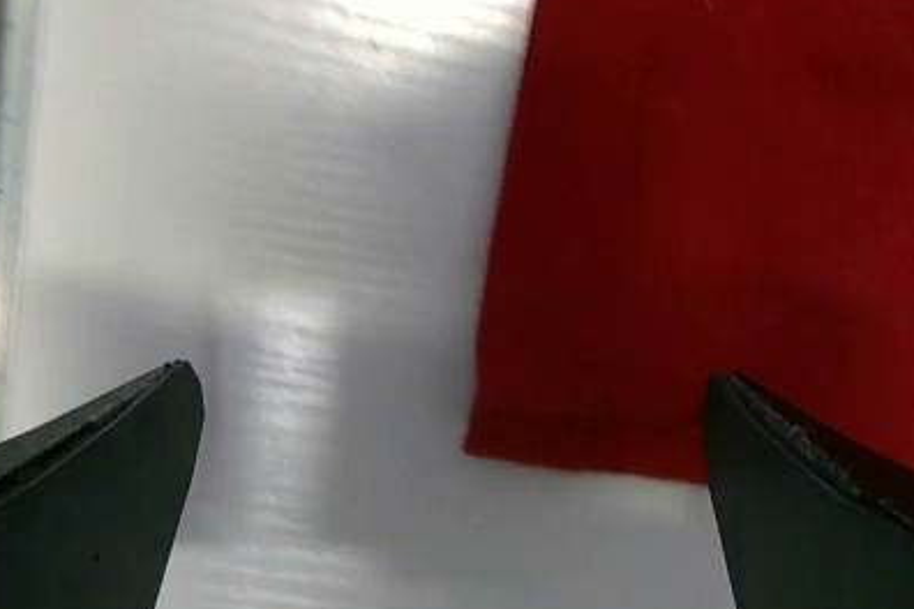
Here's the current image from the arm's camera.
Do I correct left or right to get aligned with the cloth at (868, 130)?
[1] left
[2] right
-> 2
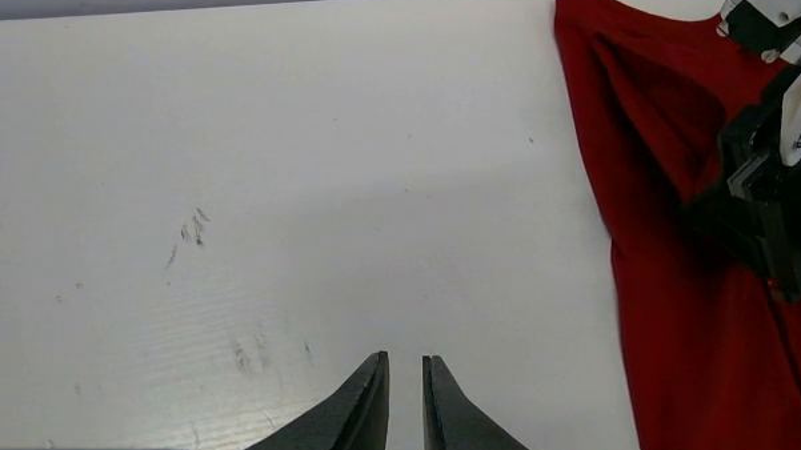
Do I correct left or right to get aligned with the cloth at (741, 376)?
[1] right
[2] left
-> 1
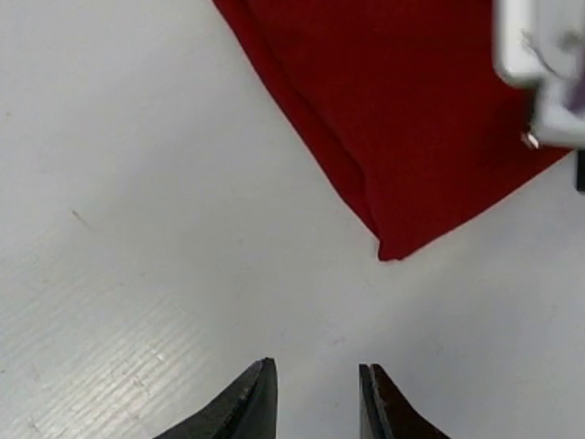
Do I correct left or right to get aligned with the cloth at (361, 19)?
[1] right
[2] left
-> 1
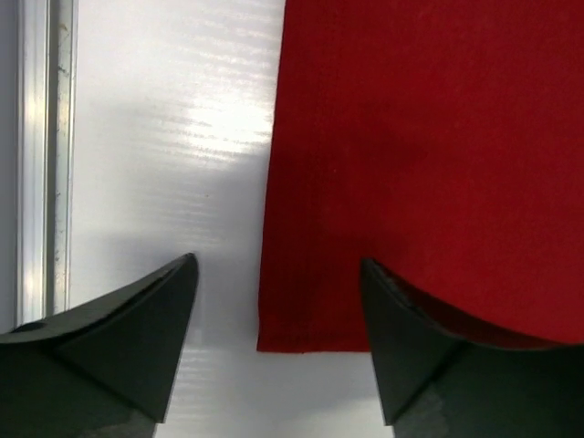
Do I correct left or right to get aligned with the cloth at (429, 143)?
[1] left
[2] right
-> 2
